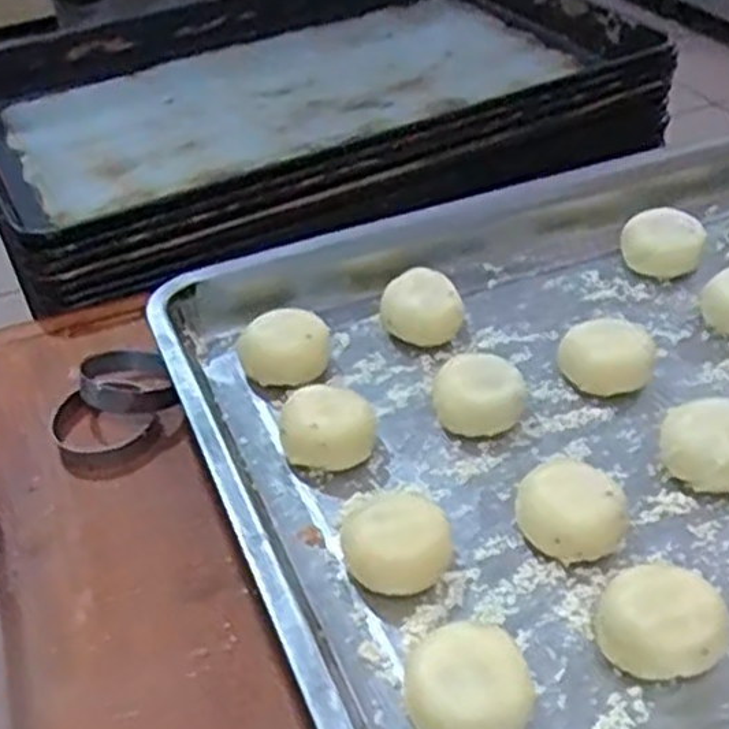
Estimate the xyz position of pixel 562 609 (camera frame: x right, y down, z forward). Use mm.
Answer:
(92, 113, 432)

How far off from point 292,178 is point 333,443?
0.317 m

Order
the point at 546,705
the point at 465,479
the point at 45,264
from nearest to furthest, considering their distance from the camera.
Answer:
the point at 546,705, the point at 465,479, the point at 45,264

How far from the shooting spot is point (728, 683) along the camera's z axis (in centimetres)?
40.0

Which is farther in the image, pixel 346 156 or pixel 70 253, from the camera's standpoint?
pixel 346 156

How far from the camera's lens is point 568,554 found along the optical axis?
17.51 inches

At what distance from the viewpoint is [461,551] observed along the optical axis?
45.9 centimetres

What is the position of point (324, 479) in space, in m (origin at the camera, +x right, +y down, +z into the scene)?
(-0.021, 0.062, 0.505)

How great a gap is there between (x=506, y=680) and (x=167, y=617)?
0.194m

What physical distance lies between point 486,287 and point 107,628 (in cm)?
32.3

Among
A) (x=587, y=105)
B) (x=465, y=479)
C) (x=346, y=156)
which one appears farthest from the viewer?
(x=587, y=105)

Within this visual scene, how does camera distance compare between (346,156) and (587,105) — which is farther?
(587,105)

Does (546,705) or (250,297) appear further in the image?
(250,297)

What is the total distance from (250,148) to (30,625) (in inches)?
22.22

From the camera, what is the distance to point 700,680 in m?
0.402

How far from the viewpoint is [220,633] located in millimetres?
473

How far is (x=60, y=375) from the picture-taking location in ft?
2.050

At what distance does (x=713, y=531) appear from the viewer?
46.5 cm

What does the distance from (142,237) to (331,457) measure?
296 millimetres

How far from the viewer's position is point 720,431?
1.557 feet

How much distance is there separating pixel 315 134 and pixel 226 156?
0.309ft

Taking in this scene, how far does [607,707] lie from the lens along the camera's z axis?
1.289 ft

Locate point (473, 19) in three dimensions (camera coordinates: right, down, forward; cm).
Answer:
(11.7, -36.7, 101.5)
